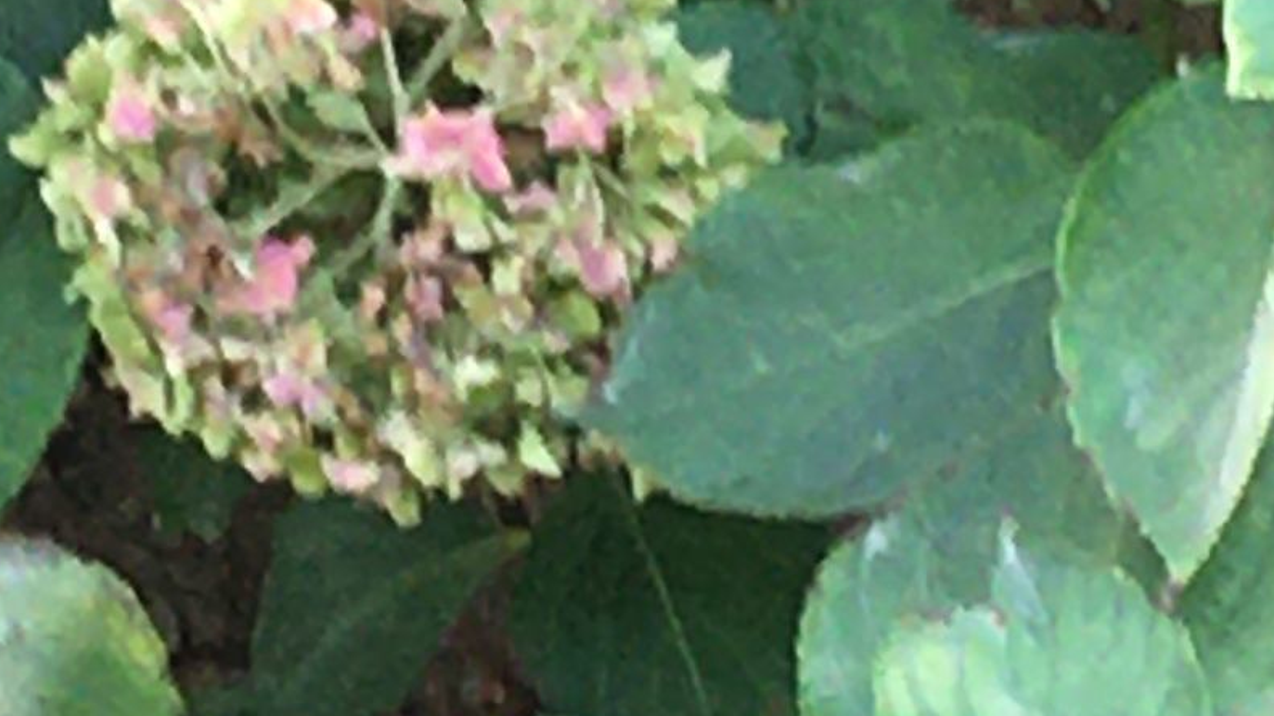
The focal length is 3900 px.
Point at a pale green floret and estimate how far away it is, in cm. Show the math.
Location: (378, 182)
Opposite edges: (63, 232), (768, 127)
Span in pixels = sqrt((768 - 63)**2 + (232 - 127)**2) = 713 px
True span ~ 13.8 cm
Distance = focal length * true span / span in pixels = 3900 * 13.8 / 713 = 75.5 cm
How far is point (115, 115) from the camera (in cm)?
74.5
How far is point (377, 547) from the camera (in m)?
0.988
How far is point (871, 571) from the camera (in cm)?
70.3
